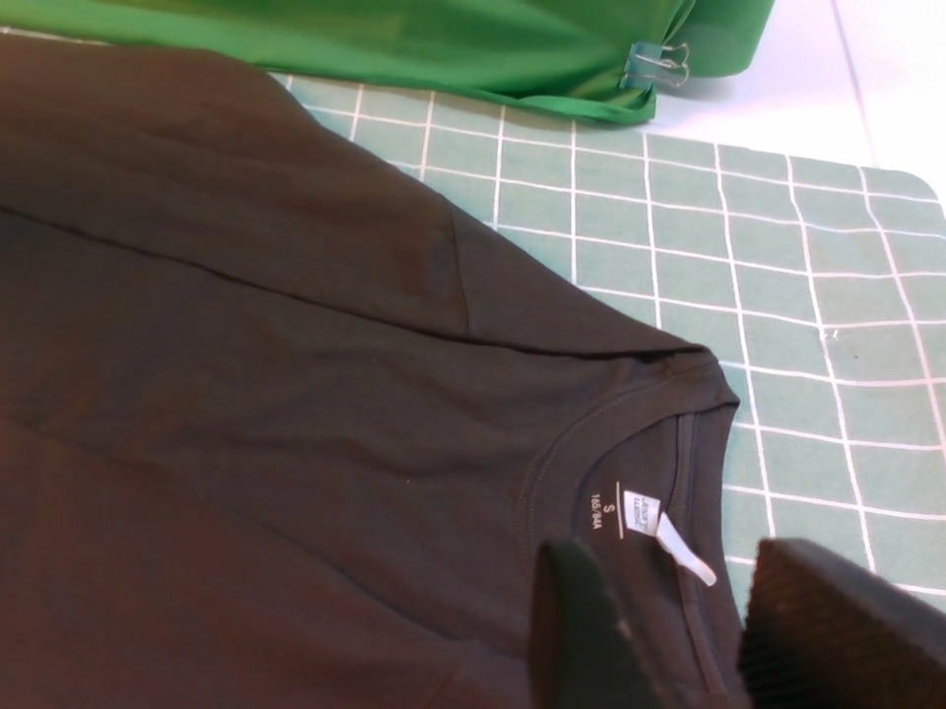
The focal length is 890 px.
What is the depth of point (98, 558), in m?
0.403
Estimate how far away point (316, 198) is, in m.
0.533
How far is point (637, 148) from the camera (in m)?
0.601
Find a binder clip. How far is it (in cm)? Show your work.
Location: (656, 65)
Edges: (625, 66), (688, 66)
Apparent size = 688 - 625 = 63 px
Actual size ≈ 4.2 cm
Distance from the camera = focal length × actual size / apparent size = 890 × 4.2 / 63 = 59.3 cm
